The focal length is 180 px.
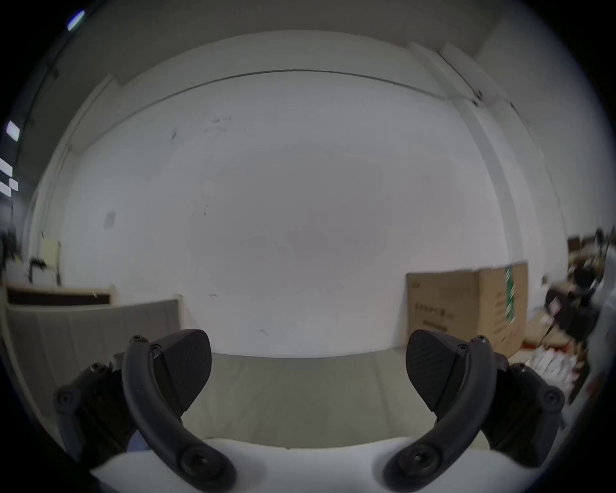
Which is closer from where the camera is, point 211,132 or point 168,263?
point 168,263

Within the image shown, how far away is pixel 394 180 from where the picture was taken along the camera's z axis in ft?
3.934

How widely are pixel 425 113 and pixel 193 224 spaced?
8.121ft

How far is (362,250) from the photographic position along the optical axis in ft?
3.653

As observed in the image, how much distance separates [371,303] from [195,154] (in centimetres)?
174.8

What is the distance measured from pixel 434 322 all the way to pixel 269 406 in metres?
0.876

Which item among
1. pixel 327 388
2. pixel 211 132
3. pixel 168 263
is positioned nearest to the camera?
pixel 327 388

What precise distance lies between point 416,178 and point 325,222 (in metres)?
0.838

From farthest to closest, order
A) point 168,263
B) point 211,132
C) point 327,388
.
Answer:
point 211,132
point 168,263
point 327,388

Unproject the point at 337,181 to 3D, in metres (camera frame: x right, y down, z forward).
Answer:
(0.200, -0.451, 1.183)

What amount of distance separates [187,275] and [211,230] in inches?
14.07

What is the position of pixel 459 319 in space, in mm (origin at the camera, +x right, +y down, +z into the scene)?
(665, 317, 583)

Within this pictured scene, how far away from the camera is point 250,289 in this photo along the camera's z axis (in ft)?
3.482

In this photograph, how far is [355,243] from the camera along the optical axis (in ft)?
3.675

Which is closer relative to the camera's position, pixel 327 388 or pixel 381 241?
pixel 327 388

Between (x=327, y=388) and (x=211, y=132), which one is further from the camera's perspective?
(x=211, y=132)

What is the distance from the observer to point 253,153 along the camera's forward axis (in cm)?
120.8

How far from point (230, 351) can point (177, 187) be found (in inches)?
50.34

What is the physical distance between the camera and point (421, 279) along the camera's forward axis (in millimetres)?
932

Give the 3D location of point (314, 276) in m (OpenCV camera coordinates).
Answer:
(0.035, 0.176, 1.082)

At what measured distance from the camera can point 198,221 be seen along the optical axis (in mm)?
1121

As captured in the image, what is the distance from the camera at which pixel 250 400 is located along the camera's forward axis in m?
0.541

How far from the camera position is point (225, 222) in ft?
3.685
